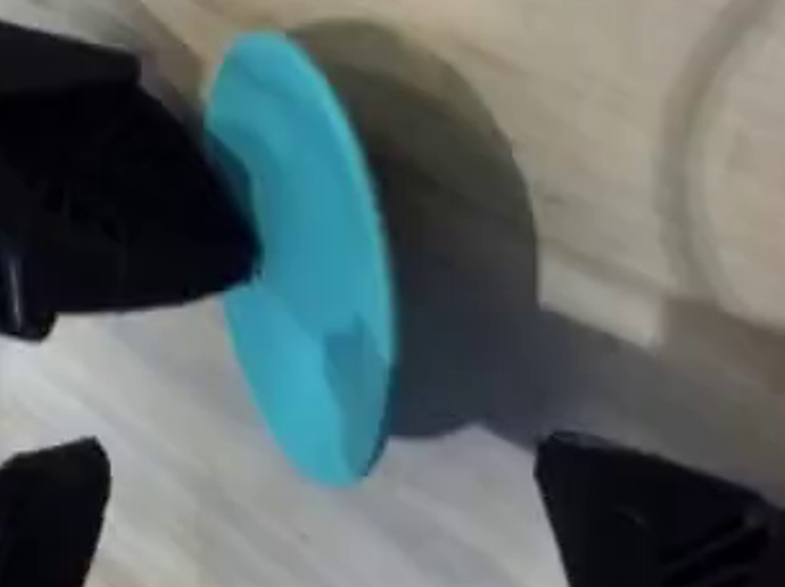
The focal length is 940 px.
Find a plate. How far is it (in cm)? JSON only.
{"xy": [315, 287], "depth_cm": 24.3}
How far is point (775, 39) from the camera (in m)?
0.170
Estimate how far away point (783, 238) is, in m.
0.181
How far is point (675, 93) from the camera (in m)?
0.185
